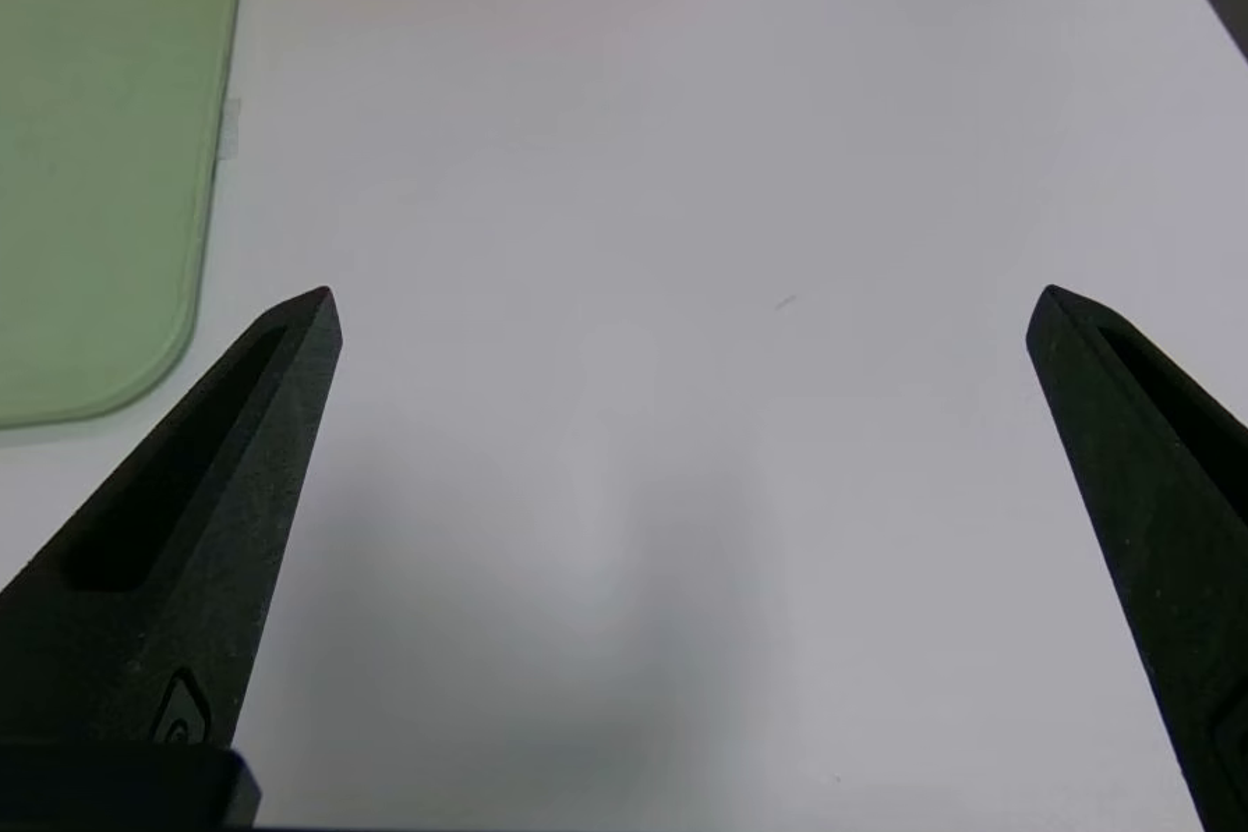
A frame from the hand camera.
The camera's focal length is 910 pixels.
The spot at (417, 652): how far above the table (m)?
Measured up from the table, the spot at (417, 652) is at 0.00m.
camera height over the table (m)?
The camera is 0.26m above the table.
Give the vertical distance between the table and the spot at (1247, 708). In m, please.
The spot at (1247, 708) is 0.17m above the table.
